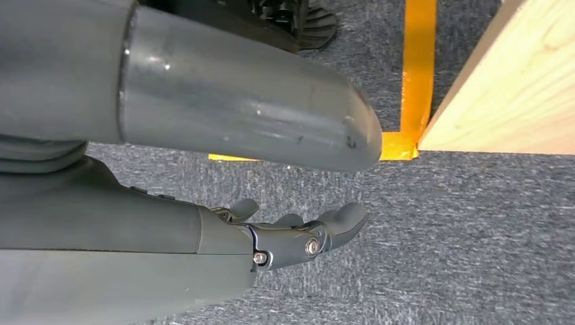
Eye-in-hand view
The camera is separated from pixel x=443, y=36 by 62 cm.
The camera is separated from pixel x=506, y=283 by 56 cm.
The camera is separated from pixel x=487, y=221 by 58 cm.
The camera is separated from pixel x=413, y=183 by 62 cm.
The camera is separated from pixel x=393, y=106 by 65 cm.
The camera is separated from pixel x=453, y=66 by 61 cm.
